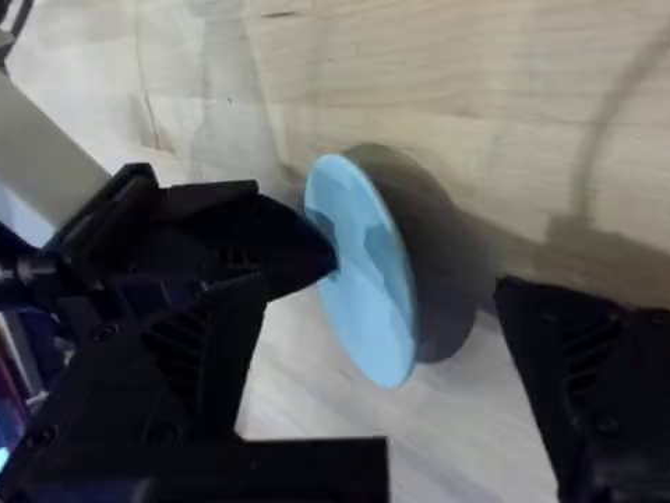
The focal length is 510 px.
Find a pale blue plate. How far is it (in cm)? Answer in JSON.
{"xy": [367, 291], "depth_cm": 24.6}
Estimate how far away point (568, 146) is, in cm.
17.0
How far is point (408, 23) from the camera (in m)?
0.204
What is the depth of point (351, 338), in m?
0.274
